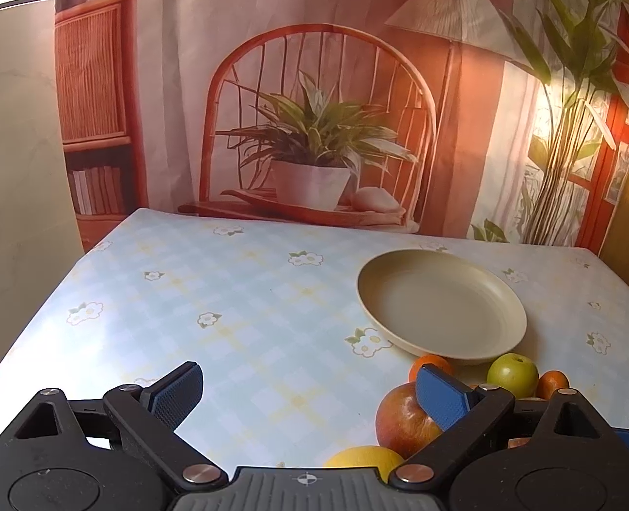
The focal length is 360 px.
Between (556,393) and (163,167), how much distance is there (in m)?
0.683

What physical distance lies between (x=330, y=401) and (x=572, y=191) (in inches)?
27.07

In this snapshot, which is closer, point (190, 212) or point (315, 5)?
point (315, 5)

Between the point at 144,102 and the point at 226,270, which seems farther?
the point at 144,102

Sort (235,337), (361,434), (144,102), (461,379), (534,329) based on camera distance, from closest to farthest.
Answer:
(361,434) → (461,379) → (235,337) → (534,329) → (144,102)

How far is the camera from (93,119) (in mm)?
570

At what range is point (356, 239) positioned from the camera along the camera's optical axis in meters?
0.532

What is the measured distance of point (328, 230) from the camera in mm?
549

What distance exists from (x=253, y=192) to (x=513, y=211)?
522 millimetres

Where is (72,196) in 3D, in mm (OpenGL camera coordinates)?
(-518, 137, -651)

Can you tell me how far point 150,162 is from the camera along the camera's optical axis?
621 mm

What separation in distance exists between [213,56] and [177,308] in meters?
0.426

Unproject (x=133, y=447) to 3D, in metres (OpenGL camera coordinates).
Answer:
(-0.042, -0.044, -0.068)

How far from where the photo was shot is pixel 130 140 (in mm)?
598

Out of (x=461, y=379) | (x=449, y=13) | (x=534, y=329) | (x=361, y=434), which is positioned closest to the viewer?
(x=361, y=434)

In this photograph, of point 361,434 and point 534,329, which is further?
point 534,329

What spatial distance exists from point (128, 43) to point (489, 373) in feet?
2.337

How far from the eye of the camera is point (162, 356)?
301 mm

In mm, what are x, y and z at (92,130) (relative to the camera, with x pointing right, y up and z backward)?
(-427, 250, -581)

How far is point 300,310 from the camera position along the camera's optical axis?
37.7 cm

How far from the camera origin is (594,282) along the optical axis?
1.556ft

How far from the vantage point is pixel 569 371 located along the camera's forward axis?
1.002 feet

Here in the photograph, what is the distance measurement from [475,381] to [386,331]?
3.86 inches
